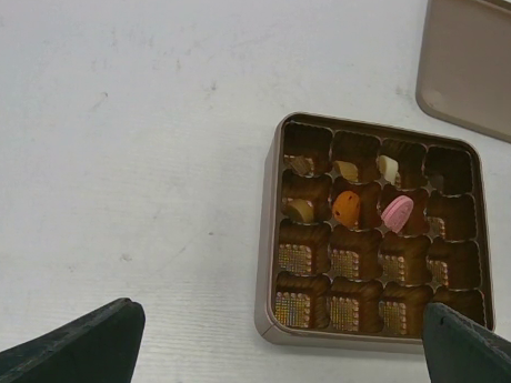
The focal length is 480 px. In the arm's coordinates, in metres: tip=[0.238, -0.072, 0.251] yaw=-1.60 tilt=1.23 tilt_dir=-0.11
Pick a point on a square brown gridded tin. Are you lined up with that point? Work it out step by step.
Square brown gridded tin: pixel (349, 280)
Spot straight below the gripper: (219, 378)
Error right in the picture ~ 0.099 m
Error up in the picture ~ 0.079 m
Picture right, in the arm's axes = (cos(yaw), sin(yaw)) = (cos(-1.60), sin(-1.60)) = (-0.029, -1.000)
Picture up, in the arm's axes = (-sin(yaw), cos(yaw)) = (1.000, -0.029)
Move = error right * picture right + error up * picture up = 0.099 * (-0.029, -1.000) + 0.079 * (1.000, -0.029) = (0.076, -0.101) m
Target = tip + move = (0.238, -0.072) + (0.076, -0.101) = (0.314, -0.173) m
Distance to move = sqrt(0.076**2 + (-0.101)**2) = 0.126 m
Lined up (within 0.02 m)? 0.126 >= 0.02, so no
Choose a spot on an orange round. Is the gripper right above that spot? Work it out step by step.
Orange round: pixel (346, 208)
Spot straight below the gripper: (219, 378)
Error right in the picture ~ 0.094 m
Error up in the picture ~ 0.140 m
Picture right, in the arm's axes = (cos(yaw), sin(yaw)) = (cos(-1.60), sin(-1.60)) = (-0.029, -1.000)
Picture up, in the arm's axes = (-sin(yaw), cos(yaw)) = (1.000, -0.029)
Move = error right * picture right + error up * picture up = 0.094 * (-0.029, -1.000) + 0.140 * (1.000, -0.029) = (0.137, -0.098) m
Target = tip + move = (0.238, -0.072) + (0.137, -0.098) = (0.375, -0.170) m
Distance to move = sqrt(0.137**2 + (-0.098)**2) = 0.168 m
Lined up (within 0.02 m)? 0.168 >= 0.02, so no
